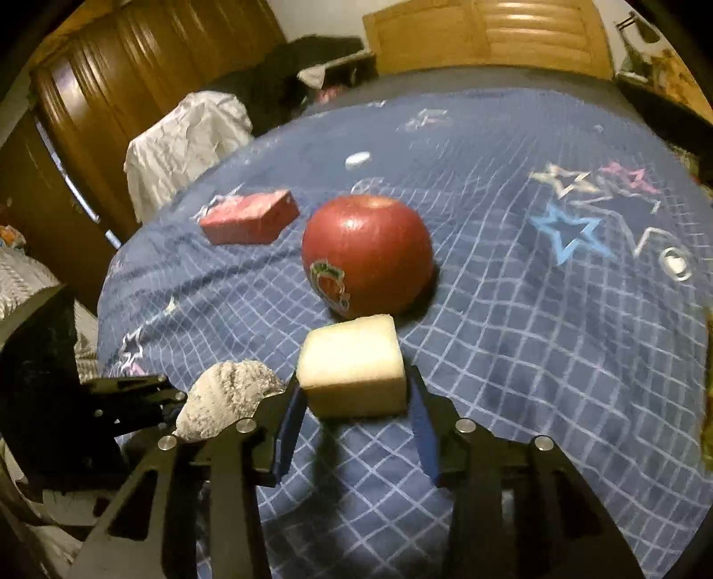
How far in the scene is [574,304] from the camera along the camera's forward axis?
4.32 inches

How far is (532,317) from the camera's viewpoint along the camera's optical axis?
0.382 feet

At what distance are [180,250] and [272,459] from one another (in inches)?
17.66

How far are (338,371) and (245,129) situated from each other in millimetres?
1672

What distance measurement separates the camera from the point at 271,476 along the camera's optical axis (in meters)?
0.062

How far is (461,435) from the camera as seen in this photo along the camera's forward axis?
0.231 ft

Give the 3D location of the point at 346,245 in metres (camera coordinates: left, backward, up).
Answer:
(0.007, -0.145, 0.031)

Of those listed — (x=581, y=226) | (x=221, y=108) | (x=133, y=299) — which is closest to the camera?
(x=581, y=226)

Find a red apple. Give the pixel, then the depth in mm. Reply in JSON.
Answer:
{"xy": [367, 254], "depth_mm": 143}

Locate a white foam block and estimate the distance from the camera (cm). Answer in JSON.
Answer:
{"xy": [354, 369], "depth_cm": 10.8}

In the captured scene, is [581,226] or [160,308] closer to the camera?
[581,226]

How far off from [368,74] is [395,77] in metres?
0.469

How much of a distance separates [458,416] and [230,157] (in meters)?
1.160

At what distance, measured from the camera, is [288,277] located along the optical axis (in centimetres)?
23.2

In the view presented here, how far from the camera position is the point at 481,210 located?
0.189 m

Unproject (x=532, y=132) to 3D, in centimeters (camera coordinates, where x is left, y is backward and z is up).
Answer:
(-23.9, -26.7, 23.6)

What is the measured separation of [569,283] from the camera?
11.8cm

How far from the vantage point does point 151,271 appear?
1.298ft

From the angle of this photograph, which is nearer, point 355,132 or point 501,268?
point 501,268
